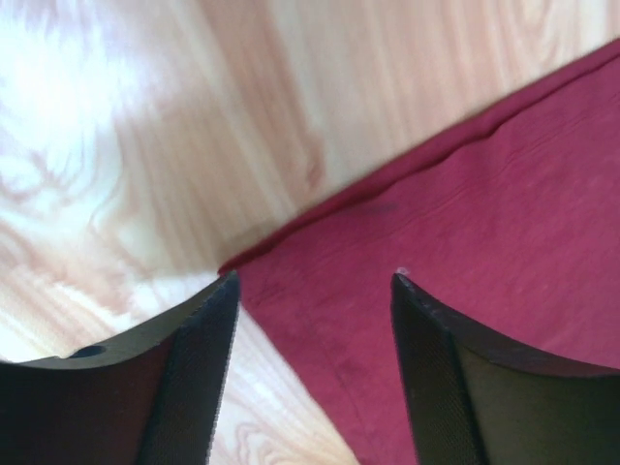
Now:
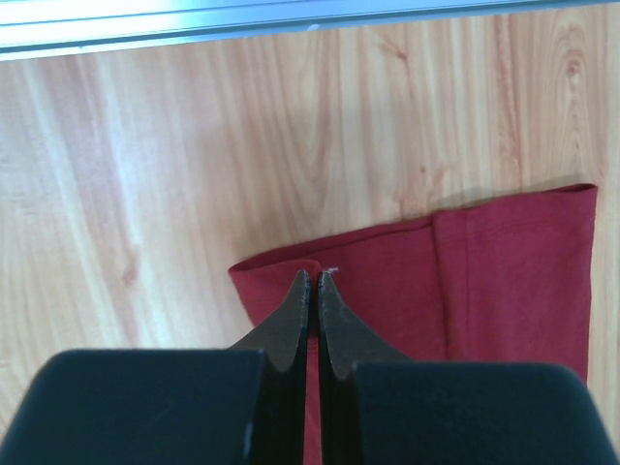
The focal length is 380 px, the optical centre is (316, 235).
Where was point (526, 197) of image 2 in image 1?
out of view
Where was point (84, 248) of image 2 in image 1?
[253, 149]
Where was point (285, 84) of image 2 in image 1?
out of view
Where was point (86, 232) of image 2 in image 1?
[251, 126]
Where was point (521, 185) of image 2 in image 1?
out of view
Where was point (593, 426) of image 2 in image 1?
on the gripper
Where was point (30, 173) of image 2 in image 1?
[154, 51]
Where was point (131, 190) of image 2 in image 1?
[297, 44]
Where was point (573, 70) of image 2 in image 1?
out of view
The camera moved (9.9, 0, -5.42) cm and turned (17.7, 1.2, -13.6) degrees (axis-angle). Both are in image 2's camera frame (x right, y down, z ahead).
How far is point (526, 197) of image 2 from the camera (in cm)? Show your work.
Match in image 1: out of view, so can't triangulate
Depth by eye ~ 25.3 cm
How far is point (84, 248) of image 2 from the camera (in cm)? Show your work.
Match in image 1: (253, 149)
Lens distortion: small
With the camera's turn undone = (253, 149) rotated by (-17.7, -1.2, 13.6) degrees = (254, 254)
Shift in x = 254 - 84 = 170 px
Pixels from centre = 254 - 316 = -62 px
Depth = (focal length * move right - pixels from centre * move ahead) / shift = (380 * 9.9 - (-62) * (-5.42)) / 170 = (3762 - 336.04) / 170 = 3425.96 / 170 = 20.2 cm
